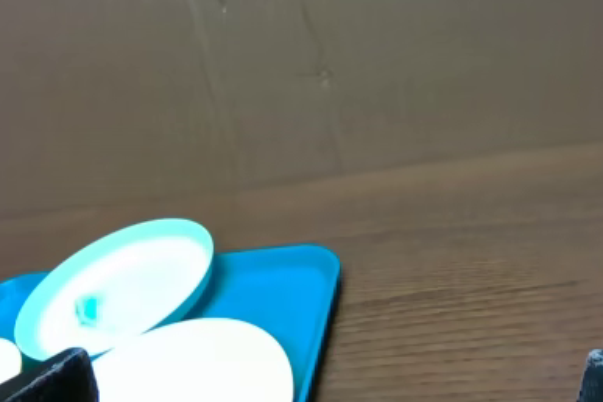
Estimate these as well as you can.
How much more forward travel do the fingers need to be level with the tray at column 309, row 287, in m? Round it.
0.29
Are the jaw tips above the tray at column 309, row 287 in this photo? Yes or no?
no
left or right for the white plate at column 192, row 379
left
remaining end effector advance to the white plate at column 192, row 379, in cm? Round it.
20
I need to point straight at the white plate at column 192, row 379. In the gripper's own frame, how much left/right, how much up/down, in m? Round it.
left: 0.10 and down: 0.20
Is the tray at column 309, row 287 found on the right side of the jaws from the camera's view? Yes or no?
no
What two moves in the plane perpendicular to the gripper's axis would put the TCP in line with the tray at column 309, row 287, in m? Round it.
left: 0.02 and down: 0.19
